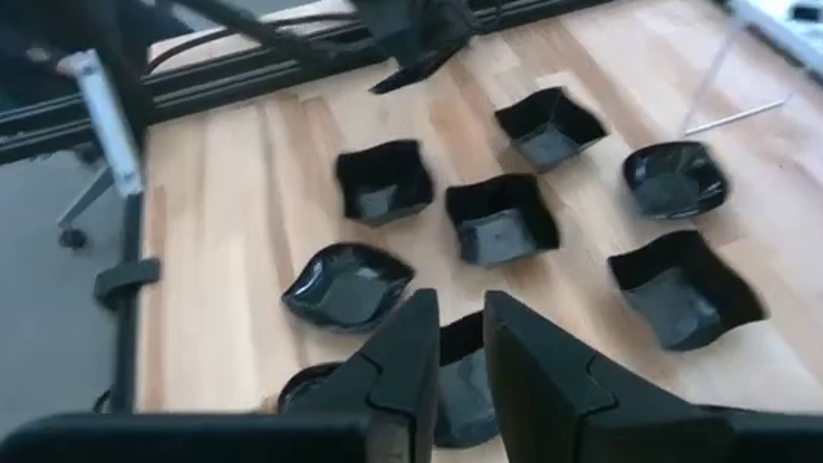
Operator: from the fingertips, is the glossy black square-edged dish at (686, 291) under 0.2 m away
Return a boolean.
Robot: False
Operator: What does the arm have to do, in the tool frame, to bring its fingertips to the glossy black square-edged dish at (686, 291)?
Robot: 0.208 m to the right, 0.137 m down and 0.261 m forward
